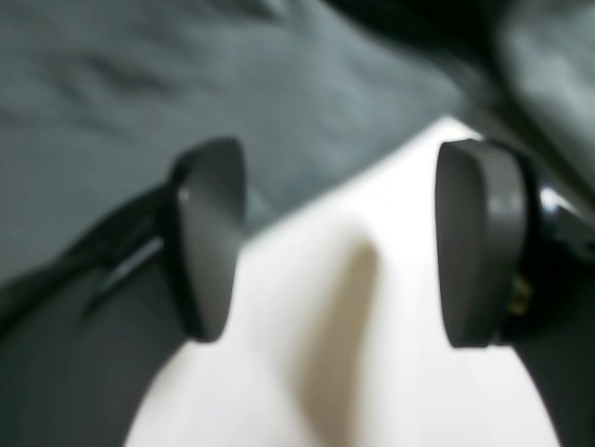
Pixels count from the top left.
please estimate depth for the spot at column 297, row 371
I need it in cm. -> 14.2
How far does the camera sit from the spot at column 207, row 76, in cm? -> 13.9
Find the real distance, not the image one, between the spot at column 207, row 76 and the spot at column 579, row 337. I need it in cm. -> 11.3
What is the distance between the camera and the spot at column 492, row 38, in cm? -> 14.3
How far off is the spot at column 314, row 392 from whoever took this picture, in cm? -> 14.2
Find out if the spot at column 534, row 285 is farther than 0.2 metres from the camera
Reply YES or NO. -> NO
